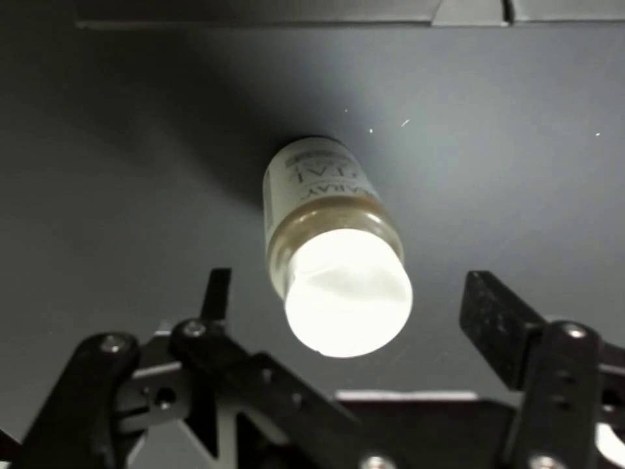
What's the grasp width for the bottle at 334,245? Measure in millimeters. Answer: I'd put it at 46 mm.
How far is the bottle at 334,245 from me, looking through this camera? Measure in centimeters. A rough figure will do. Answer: Looks like 15 cm.
